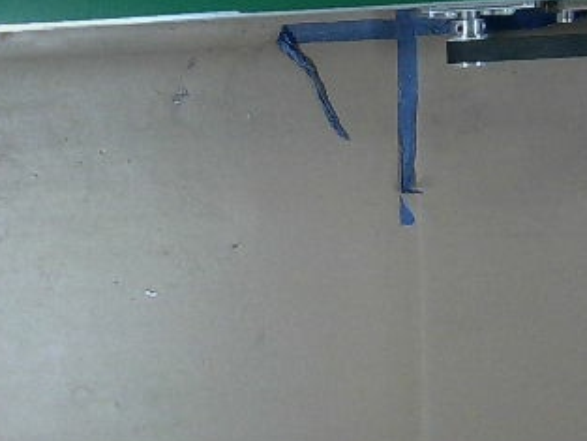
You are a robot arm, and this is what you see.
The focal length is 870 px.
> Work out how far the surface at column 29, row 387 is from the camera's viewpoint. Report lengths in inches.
19.1 inches
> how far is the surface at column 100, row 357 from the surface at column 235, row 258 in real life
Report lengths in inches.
3.7 inches
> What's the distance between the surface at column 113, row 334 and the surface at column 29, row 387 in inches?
2.3 inches
